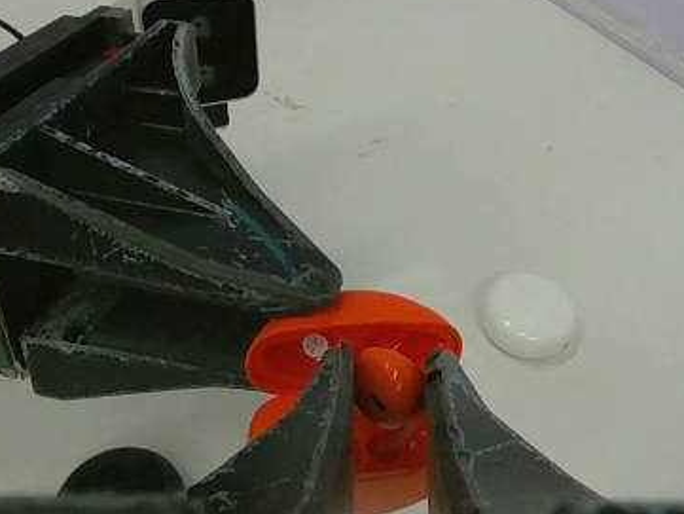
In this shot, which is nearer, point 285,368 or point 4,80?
point 285,368

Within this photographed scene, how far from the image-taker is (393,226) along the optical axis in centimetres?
41.7

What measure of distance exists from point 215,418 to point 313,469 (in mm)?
251

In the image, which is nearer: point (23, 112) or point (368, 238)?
point (23, 112)

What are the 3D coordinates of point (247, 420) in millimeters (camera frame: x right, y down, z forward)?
(-41, 72, 328)

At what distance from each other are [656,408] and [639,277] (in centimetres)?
8.6

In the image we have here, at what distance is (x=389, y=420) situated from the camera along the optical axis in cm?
14.6

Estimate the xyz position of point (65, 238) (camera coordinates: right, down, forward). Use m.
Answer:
(-0.058, -0.004, 0.161)

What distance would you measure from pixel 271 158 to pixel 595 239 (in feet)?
0.647

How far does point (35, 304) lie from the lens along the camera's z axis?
0.187m

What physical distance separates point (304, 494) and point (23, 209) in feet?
0.354

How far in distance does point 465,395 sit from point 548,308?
0.258 metres

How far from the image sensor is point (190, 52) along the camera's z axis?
0.728 ft

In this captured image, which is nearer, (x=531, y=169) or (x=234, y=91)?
(x=234, y=91)

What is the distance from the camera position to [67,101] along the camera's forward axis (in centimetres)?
18.4

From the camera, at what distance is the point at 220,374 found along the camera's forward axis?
17.2cm

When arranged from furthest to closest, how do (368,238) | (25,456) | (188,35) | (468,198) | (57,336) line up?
(468,198)
(368,238)
(25,456)
(188,35)
(57,336)

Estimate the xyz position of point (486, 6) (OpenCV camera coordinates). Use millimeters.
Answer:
(116, -200, 590)

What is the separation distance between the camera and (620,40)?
56.8cm

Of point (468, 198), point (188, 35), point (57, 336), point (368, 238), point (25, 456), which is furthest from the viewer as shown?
point (468, 198)

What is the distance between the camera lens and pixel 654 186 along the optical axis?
0.458 meters

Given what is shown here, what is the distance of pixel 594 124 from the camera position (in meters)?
0.496

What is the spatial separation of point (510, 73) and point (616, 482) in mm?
316
